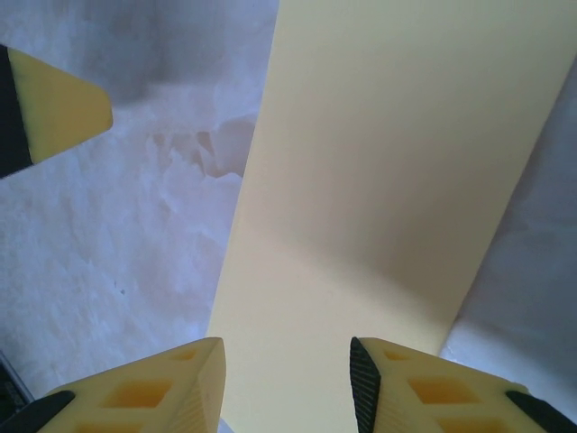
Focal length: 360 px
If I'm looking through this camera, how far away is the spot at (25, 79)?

11.0 cm.

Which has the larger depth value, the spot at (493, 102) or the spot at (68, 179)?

The spot at (68, 179).

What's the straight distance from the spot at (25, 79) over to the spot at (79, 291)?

19.7 cm.

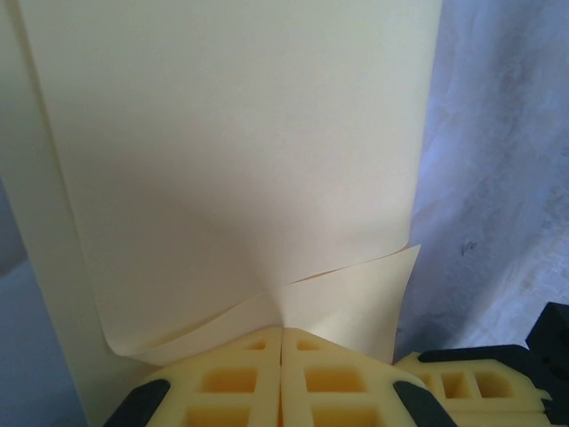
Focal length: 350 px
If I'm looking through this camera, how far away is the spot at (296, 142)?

7.7 cm.

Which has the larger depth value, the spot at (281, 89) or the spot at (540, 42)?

The spot at (540, 42).

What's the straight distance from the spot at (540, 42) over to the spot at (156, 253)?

15.9 cm.

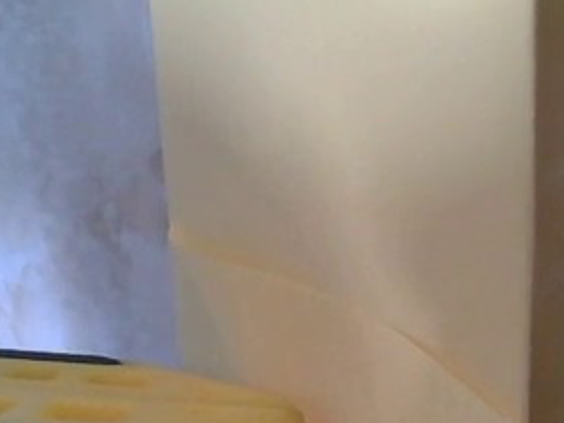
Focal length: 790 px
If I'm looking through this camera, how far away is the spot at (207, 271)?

12.9 cm.

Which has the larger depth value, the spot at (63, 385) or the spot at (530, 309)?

The spot at (63, 385).

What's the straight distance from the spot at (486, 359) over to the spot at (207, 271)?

5.9 cm.

